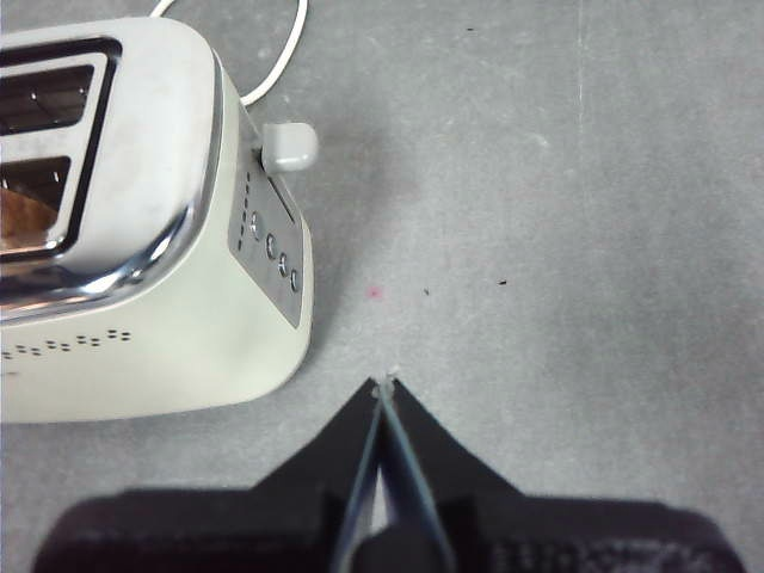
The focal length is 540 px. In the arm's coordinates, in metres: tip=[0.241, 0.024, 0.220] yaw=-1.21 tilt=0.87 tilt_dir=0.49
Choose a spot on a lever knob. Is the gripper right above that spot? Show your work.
Lever knob: at (289, 146)
Going straight down, the gripper lands at: (438, 494)
Offset right in the image ~ -0.064 m
Offset up in the image ~ 0.151 m
Image right, in the arm's axes = (cos(yaw), sin(yaw)) = (cos(-1.21), sin(-1.21)) = (0.353, -0.936)
Image up, in the arm's axes = (-sin(yaw), cos(yaw)) = (0.936, 0.353)
Move = offset right * image right + offset up * image up = -0.064 * (0.353, -0.936) + 0.151 * (0.936, 0.353) = (0.119, 0.113) m
Goal = tip + move = (0.241, 0.024) + (0.119, 0.113) = (0.360, 0.137) m
Distance to move = sqrt(0.119**2 + 0.113**2) = 0.164 m
Lined up (within 0.02 m)? 0.164 >= 0.02, so no
